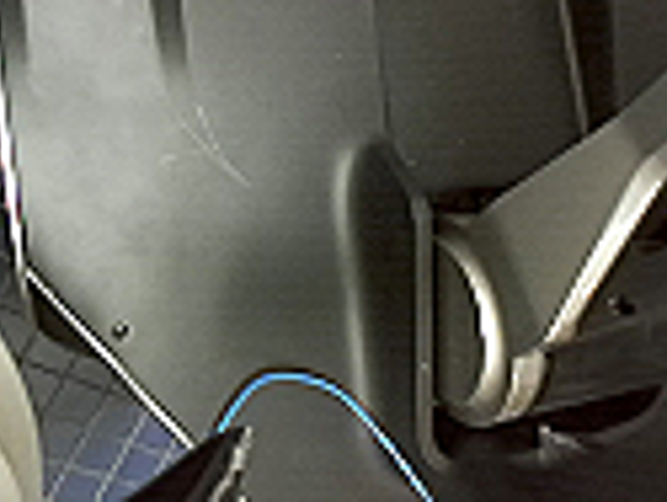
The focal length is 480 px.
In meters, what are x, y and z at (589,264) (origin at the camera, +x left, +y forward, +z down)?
(-0.108, 0.206, 0.006)

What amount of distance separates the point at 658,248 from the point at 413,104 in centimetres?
20.2

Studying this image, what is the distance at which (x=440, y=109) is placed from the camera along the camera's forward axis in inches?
14.17

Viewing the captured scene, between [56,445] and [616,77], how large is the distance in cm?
68.9

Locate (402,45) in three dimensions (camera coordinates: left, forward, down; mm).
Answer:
(-50, 355, -150)

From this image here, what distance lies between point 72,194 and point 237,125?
10.1cm

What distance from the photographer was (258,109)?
0.954ft

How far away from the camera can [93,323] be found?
262mm

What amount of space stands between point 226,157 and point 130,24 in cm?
8.9

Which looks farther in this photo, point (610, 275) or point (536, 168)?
point (536, 168)

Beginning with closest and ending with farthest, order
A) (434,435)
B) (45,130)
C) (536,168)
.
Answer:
(45,130), (434,435), (536,168)

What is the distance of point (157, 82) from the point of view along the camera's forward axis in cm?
27.3

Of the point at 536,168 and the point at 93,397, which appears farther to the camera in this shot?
the point at 93,397

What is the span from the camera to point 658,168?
0.186m

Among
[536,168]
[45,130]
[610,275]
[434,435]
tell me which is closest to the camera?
[610,275]

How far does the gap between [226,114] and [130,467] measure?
0.513 m

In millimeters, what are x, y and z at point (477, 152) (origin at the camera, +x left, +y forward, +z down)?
(-108, 369, -75)

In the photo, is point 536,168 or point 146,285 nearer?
point 146,285

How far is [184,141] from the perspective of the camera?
10.93 inches

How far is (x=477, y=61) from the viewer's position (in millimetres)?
372

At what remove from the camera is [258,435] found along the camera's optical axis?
0.293 meters

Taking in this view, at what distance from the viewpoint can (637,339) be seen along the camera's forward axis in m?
0.262

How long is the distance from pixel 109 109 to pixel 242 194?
8.7 centimetres
